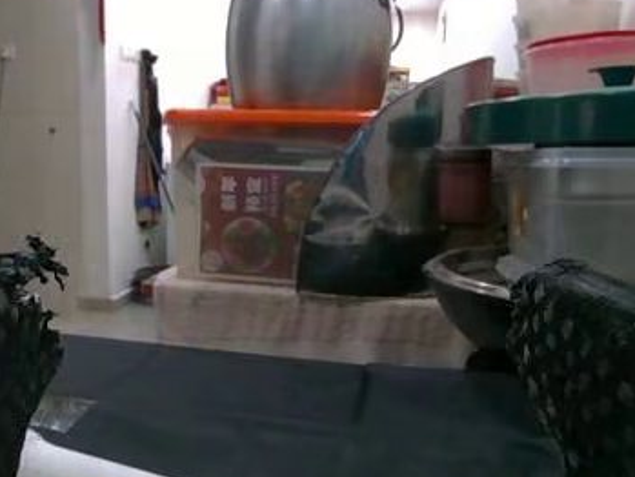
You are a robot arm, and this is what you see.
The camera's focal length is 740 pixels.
**In this picture, how far from the camera is the spot at (210, 304)?**
113.4 centimeters.

**In this picture, how far from the camera is the spot at (266, 452)?**
55.9 centimeters.

**In this picture, how far from the camera is the spot at (266, 277)?**
114.4 centimeters.

**In this picture, how far from the camera is the spot at (190, 153)?**
114.7 centimeters.

**In this picture, how far from the camera is the spot at (510, 135)?**
77.7 centimeters.

